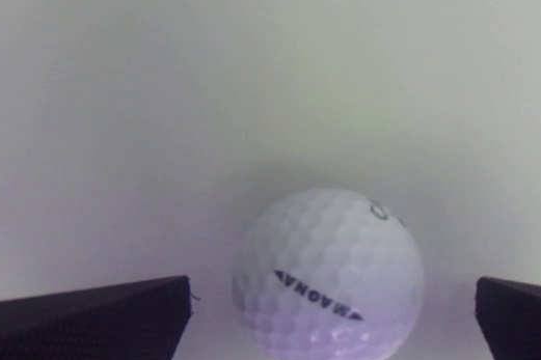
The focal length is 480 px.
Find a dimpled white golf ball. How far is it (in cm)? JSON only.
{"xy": [328, 284], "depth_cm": 9.5}
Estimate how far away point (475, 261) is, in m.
0.128
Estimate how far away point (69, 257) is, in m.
0.133
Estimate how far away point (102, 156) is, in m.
0.142
